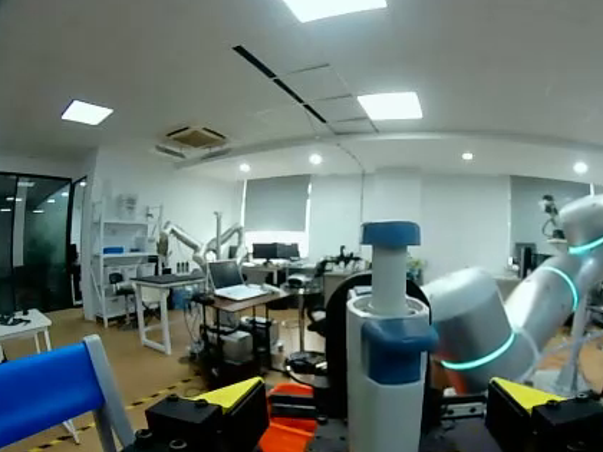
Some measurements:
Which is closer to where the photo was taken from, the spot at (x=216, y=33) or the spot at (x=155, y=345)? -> The nearer one is the spot at (x=216, y=33).
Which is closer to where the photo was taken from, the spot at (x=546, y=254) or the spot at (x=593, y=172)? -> The nearer one is the spot at (x=593, y=172).
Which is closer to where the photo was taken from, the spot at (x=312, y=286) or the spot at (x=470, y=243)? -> The nearer one is the spot at (x=312, y=286).
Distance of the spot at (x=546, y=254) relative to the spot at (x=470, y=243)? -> Roughly 1.43 meters.
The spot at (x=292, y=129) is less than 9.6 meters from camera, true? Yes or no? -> Yes.
